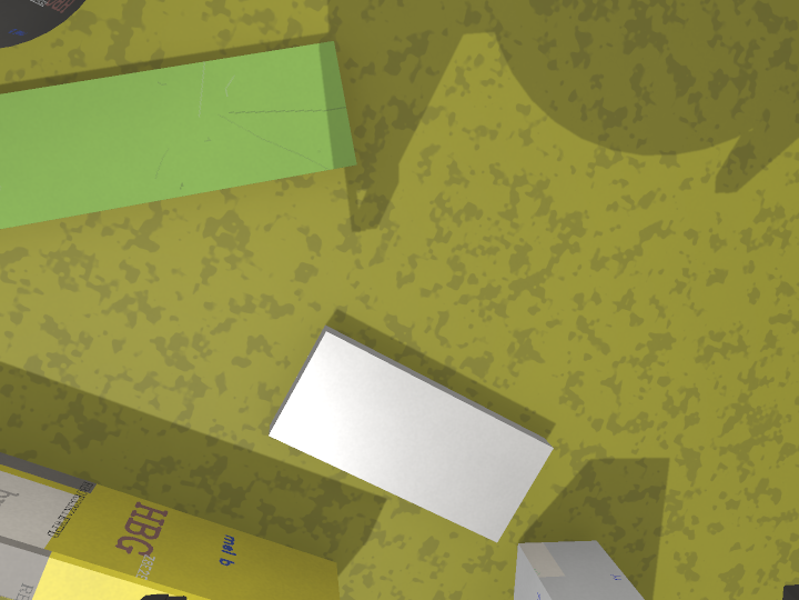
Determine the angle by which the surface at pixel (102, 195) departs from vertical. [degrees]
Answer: 90°
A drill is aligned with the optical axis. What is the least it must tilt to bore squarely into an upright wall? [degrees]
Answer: 77°
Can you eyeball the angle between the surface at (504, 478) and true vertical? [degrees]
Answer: 90°
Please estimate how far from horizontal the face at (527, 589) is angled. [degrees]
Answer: 90°
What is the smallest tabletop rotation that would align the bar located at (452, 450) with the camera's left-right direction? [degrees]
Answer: 30°
